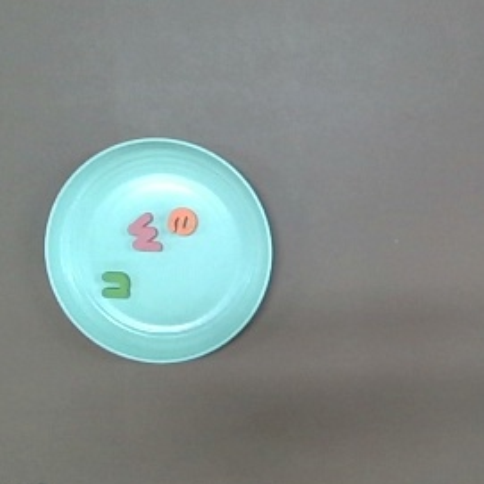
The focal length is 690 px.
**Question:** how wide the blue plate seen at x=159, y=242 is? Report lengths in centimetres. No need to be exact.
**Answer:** 20

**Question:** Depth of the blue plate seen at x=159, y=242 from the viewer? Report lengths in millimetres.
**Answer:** 623

